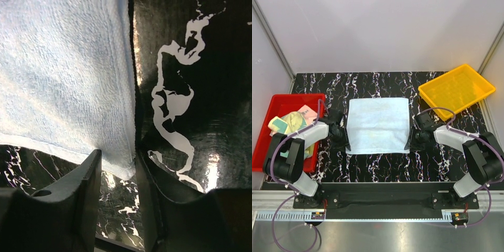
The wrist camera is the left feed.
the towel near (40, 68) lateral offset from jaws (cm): left 5
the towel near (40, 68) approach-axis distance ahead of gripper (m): 0.04
